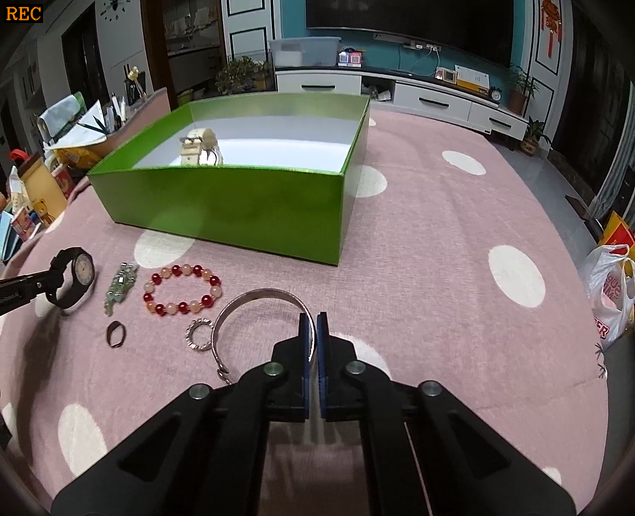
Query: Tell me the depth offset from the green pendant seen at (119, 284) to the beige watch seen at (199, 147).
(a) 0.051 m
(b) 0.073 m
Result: (a) 0.051 m
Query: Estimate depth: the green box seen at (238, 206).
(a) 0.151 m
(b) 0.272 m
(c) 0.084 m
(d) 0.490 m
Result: (a) 0.151 m
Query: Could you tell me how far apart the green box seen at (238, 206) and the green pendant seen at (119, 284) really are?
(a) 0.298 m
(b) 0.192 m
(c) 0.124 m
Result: (c) 0.124 m
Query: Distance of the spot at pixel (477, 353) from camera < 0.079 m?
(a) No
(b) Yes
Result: (a) No
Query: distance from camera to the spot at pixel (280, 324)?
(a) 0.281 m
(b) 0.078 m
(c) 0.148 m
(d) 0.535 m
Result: (c) 0.148 m
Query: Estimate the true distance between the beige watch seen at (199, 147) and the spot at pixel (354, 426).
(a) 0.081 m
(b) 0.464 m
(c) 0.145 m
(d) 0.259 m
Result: (d) 0.259 m
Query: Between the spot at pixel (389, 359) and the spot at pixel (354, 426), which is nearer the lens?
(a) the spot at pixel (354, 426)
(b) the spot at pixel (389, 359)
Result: (a) the spot at pixel (354, 426)
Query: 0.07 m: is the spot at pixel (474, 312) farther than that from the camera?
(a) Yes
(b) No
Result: (a) Yes
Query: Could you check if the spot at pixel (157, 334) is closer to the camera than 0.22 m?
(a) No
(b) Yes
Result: (b) Yes
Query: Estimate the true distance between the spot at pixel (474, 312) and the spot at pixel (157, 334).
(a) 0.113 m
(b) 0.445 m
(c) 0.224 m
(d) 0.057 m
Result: (c) 0.224 m
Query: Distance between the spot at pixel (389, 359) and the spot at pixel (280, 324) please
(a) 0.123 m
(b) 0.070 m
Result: (b) 0.070 m
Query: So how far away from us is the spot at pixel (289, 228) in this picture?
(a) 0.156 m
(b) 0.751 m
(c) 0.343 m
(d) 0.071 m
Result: (a) 0.156 m
